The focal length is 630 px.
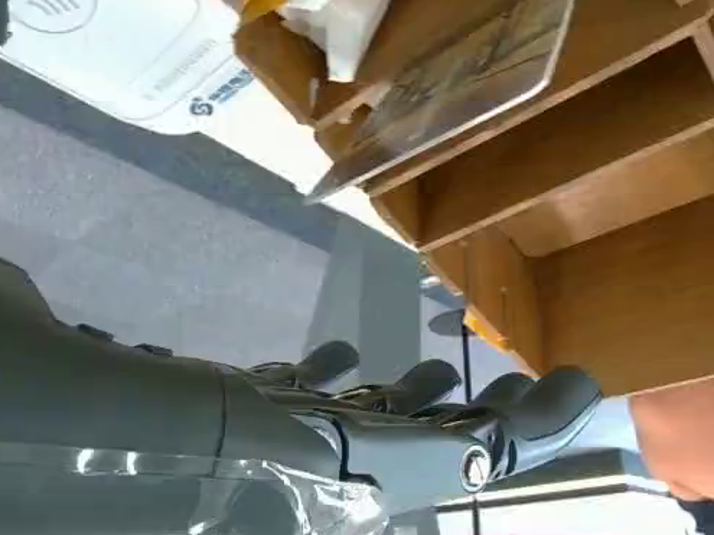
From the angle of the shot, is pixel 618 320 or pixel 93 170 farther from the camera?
pixel 93 170

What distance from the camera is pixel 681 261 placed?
0.211m

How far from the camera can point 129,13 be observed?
8.26 inches

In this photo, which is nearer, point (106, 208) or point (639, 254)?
point (639, 254)

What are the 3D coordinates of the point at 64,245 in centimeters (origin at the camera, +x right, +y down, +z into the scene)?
(-93.0, -7.2, 206.6)

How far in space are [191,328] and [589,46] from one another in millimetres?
2707

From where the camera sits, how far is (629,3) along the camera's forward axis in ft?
0.463

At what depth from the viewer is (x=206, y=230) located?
195.5cm

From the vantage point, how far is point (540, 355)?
237 millimetres

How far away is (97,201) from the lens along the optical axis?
5.941 feet

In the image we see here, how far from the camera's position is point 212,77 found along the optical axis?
23.8cm

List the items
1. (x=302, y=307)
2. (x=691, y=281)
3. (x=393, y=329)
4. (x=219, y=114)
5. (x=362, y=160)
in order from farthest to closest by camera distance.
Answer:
(x=302, y=307), (x=393, y=329), (x=219, y=114), (x=691, y=281), (x=362, y=160)

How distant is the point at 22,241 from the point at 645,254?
2.156 meters

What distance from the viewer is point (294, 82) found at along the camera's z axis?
180mm

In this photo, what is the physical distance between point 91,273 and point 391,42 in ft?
7.471

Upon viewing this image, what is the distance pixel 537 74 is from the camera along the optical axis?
9.6 cm

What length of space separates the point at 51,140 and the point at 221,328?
1.310m

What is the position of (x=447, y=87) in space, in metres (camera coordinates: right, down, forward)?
(0.019, -0.037, 0.126)

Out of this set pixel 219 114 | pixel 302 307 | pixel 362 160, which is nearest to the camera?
pixel 362 160

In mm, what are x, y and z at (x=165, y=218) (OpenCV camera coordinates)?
(-564, -148, 1897)

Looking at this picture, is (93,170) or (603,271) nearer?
(603,271)

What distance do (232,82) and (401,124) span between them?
134 millimetres

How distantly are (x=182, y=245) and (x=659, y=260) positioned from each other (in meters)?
1.963
